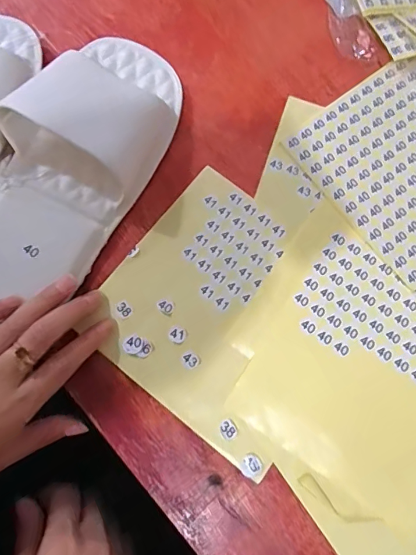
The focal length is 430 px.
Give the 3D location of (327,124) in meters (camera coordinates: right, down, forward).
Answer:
(0.100, -0.128, 0.345)

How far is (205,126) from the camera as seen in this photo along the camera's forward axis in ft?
1.14

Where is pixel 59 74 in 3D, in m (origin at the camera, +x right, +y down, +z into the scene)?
(-0.107, -0.148, 0.309)

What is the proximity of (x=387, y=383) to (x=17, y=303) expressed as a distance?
10.20 inches

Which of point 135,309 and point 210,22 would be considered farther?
point 210,22

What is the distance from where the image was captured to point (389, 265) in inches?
12.75

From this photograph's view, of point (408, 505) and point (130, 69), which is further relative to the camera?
point (130, 69)

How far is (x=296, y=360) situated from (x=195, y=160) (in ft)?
0.56

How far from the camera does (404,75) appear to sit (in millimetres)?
351

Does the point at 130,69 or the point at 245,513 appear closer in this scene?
the point at 245,513

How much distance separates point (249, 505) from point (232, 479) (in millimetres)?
19

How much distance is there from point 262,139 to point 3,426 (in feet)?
0.88

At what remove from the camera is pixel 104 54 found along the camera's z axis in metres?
0.35

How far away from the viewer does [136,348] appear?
0.32 meters

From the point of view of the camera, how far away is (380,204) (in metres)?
0.33

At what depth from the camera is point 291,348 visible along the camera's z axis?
314 mm

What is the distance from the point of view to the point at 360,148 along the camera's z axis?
341 mm

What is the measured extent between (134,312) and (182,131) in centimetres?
14.8

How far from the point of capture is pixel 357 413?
0.31m

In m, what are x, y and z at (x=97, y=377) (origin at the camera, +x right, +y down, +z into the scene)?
(-0.075, 0.067, 0.313)

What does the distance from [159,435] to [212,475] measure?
0.142ft
